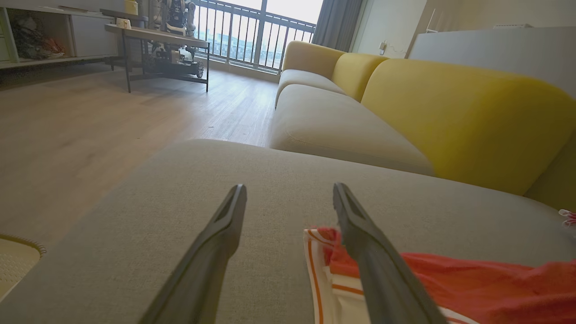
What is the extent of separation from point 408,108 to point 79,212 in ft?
4.47

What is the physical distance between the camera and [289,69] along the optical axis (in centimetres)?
282.4

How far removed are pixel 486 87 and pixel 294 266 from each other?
2.802 ft

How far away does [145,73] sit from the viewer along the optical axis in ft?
7.54

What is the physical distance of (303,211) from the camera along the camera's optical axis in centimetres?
31.1

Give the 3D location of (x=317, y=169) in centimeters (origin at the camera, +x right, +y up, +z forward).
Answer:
(5.8, 0.4, 44.0)

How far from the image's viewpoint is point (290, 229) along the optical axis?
10.89 inches

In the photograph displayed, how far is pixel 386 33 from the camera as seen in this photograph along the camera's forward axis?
7.140ft

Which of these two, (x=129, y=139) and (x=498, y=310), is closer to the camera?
(x=498, y=310)

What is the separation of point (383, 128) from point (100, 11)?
3.03 metres

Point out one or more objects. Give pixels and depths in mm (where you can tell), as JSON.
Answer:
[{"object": "long upholstered sofa", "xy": [324, 130], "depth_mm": 739}, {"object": "railed balcony window", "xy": [251, 34]}]

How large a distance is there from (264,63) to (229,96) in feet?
6.28

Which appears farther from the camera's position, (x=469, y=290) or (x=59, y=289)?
(x=469, y=290)

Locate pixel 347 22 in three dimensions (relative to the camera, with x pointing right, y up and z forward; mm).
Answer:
(895, 2271, 3300)

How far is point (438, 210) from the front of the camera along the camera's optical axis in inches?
14.97

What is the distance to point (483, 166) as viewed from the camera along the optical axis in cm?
68.7

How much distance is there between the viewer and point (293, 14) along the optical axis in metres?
3.46

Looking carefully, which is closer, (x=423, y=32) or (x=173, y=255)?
(x=173, y=255)
